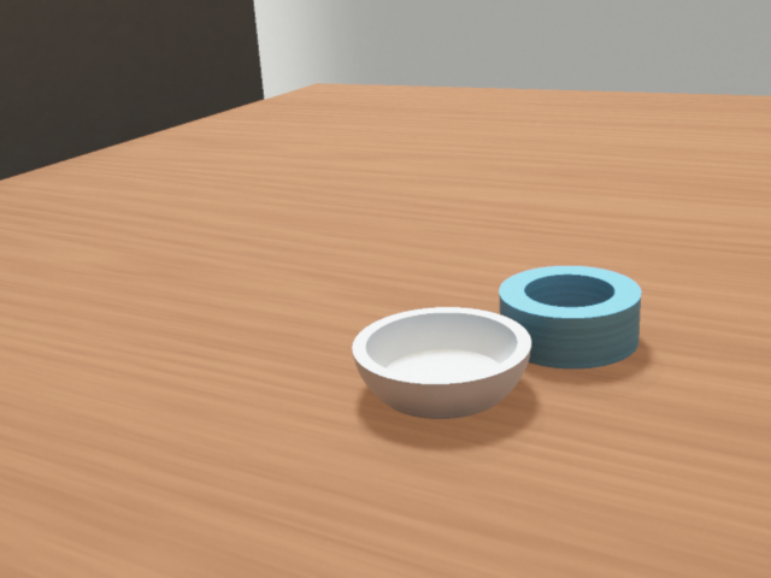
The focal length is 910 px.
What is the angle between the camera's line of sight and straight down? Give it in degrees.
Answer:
Roughly 68 deg
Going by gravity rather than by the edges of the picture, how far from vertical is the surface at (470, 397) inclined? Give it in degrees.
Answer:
Roughly 20 deg
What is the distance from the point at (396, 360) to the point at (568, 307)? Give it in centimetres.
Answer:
Roughly 6 centimetres
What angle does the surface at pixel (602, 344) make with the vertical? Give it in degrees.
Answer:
Roughly 0 deg
